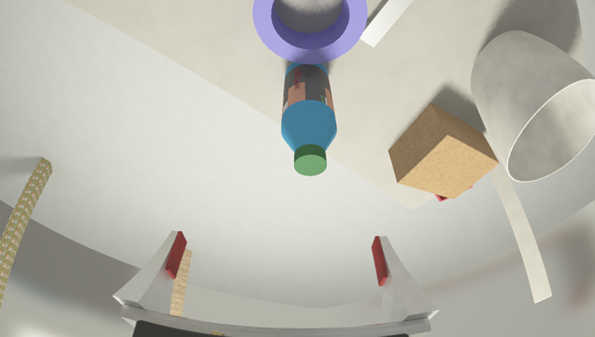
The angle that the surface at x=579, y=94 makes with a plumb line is 4 deg.
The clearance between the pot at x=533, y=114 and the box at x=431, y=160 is 2.9 cm.
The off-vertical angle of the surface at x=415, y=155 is 0 deg.
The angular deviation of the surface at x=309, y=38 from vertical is 0 deg.
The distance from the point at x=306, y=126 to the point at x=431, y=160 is 21.8 cm.
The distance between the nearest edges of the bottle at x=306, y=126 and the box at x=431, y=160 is 15.7 cm.
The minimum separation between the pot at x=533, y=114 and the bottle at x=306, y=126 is 19.9 cm.
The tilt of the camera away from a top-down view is 51 deg.
